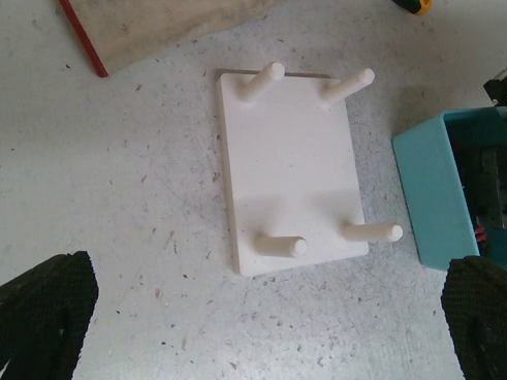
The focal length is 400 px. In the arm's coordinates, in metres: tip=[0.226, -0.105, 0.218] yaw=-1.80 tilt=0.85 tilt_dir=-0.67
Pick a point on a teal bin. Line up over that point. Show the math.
Teal bin: pixel (444, 234)
Spot straight below the gripper: (143, 268)
Gap right in the image ~ 0.244 m
Gap up in the image ~ 0.026 m
Image right, in the arm's axes = (cos(yaw), sin(yaw)) = (cos(-1.80), sin(-1.80)) = (-0.227, -0.974)
Image up, in the arm's axes = (-sin(yaw), cos(yaw)) = (0.974, -0.227)
Move = gap right * image right + gap up * image up = 0.244 * (-0.227, -0.974) + 0.026 * (0.974, -0.227) = (-0.030, -0.244) m
New position = tip + move = (0.226, -0.105) + (-0.030, -0.244) = (0.196, -0.349) m
Length of the move = sqrt((-0.030)**2 + (-0.244)**2) = 0.246 m
Lined up to begin with (within 0.02 m)? 0.246 >= 0.02, so no
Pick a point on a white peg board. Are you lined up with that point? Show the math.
White peg board: pixel (288, 152)
Spot straight below the gripper: (143, 268)
Gap right in the image ~ 0.106 m
Gap up in the image ~ 0.091 m
Image right, in the arm's axes = (cos(yaw), sin(yaw)) = (cos(-1.80), sin(-1.80)) = (-0.227, -0.974)
Image up, in the arm's axes = (-sin(yaw), cos(yaw)) = (0.974, -0.227)
Move = gap right * image right + gap up * image up = 0.106 * (-0.227, -0.974) + 0.091 * (0.974, -0.227) = (0.065, -0.124) m
New position = tip + move = (0.226, -0.105) + (0.065, -0.124) = (0.291, -0.229) m
Length of the move = sqrt(0.065**2 + (-0.124)**2) = 0.140 m
Lined up (within 0.02 m)? 0.140 >= 0.02, so no
